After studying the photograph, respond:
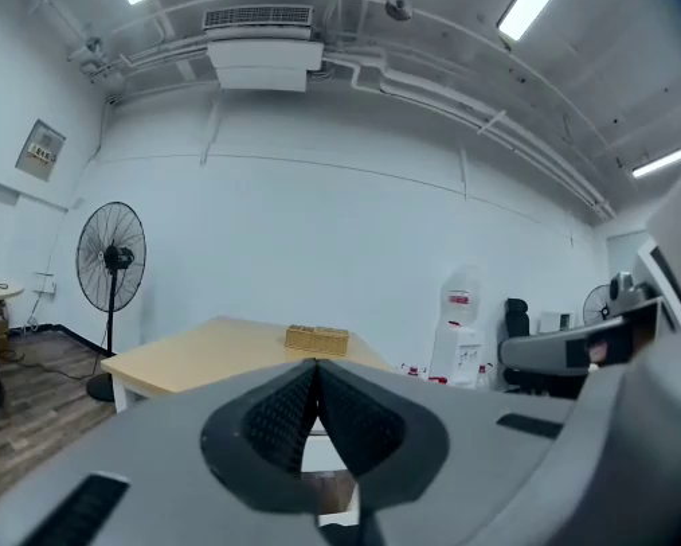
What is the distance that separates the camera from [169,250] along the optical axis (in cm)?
144.0

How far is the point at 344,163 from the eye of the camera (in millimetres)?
1743

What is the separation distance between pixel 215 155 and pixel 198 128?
48.3cm

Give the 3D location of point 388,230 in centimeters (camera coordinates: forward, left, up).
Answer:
(176.1, -43.0, 36.9)

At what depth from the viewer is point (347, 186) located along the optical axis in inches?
68.14

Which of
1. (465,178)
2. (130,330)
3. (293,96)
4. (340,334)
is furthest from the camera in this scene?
(465,178)

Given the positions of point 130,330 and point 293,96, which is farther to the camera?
point 293,96

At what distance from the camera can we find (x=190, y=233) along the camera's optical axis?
1.48 metres

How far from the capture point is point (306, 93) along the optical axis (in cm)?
172.7

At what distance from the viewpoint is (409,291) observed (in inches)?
69.07

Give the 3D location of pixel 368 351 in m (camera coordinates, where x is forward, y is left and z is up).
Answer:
(1.129, -0.165, -0.446)

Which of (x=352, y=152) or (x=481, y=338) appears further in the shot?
(x=352, y=152)

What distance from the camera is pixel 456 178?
193.7 centimetres

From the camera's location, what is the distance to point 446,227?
6.113 ft

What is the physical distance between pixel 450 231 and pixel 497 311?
100.3 centimetres

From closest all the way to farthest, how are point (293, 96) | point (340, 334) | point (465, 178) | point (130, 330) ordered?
point (340, 334)
point (130, 330)
point (293, 96)
point (465, 178)

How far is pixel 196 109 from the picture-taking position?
1.52 meters

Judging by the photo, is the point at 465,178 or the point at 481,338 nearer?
the point at 481,338

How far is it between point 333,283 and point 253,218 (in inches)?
34.58

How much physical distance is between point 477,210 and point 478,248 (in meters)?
0.41

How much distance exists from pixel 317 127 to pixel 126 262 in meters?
2.10

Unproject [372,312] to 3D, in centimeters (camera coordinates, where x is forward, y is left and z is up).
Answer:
(169.3, -27.1, -33.1)

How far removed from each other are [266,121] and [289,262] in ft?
4.88
